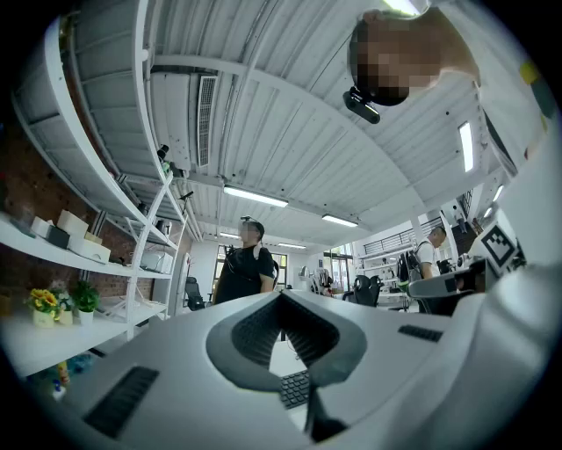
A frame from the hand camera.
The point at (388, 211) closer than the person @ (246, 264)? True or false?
False.
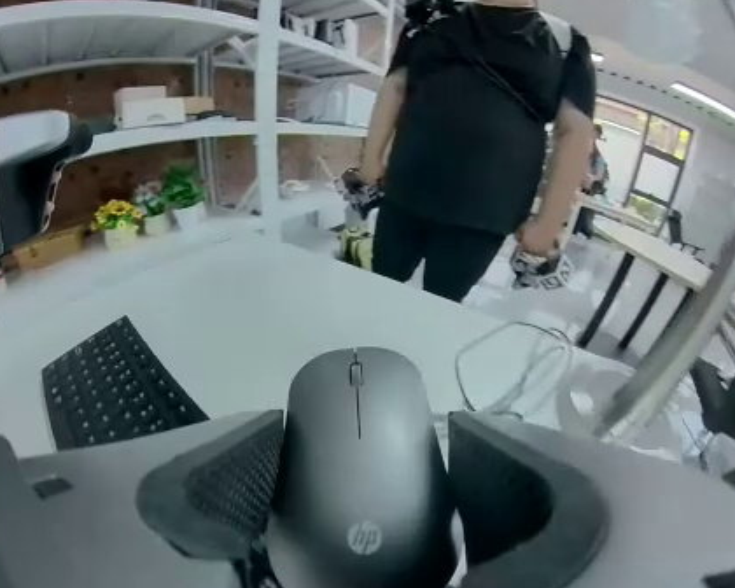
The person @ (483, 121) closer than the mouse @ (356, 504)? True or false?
False.
